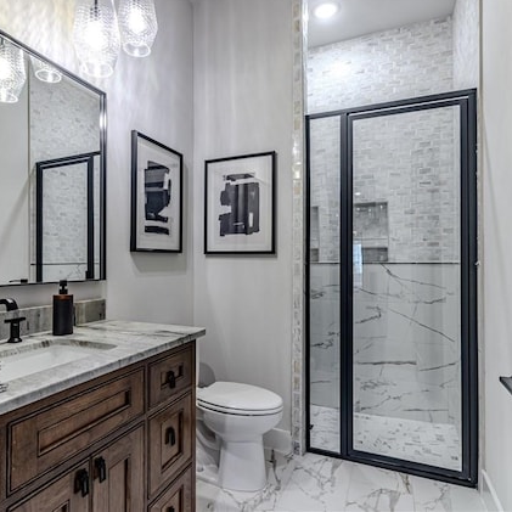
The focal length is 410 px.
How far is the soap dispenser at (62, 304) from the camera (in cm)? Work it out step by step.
Edges: (63, 279), (63, 335)
Physical size: about 21.0 cm
Apparent size = 335 - 279 = 56 px
Distance = focal length * physical size / apparent size = 410 * 21.0 / 56 = 153.8 cm
